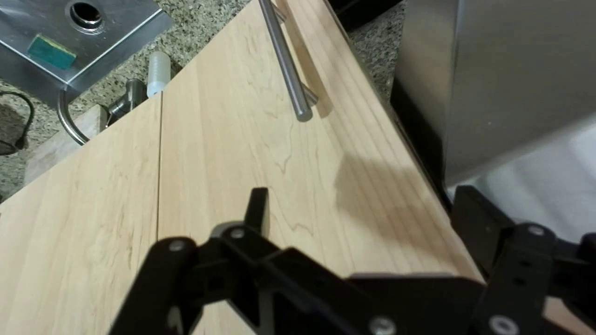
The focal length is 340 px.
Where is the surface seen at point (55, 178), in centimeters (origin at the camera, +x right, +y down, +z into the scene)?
(-37.4, 1.6, 52.3)

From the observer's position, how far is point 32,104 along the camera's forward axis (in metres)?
1.108

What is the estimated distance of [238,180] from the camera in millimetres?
310

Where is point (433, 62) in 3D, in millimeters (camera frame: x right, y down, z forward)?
(76, -61, 196)

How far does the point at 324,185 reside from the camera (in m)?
0.254

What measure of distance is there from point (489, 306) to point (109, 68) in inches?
50.42

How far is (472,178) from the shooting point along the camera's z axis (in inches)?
8.63

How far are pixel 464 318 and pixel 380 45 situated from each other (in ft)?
2.455

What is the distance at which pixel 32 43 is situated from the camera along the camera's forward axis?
1.105 metres

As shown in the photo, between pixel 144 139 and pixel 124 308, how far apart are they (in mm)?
402

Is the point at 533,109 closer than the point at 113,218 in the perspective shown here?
Yes

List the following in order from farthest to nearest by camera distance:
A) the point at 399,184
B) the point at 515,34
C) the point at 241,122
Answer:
the point at 241,122, the point at 399,184, the point at 515,34

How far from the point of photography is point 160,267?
0.316ft

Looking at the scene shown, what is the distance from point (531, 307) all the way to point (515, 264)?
20 millimetres

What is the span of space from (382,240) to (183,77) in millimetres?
367

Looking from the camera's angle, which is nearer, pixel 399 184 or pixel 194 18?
pixel 399 184

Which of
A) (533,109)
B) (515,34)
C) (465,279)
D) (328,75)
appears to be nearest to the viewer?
(465,279)

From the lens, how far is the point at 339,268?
0.217 metres

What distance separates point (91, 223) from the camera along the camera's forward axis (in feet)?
1.356

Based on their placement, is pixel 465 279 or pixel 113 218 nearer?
pixel 465 279

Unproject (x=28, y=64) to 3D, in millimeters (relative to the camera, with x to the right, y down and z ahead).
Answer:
(-901, -345, 1134)

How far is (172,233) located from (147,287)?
0.255m

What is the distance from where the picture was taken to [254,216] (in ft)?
0.420
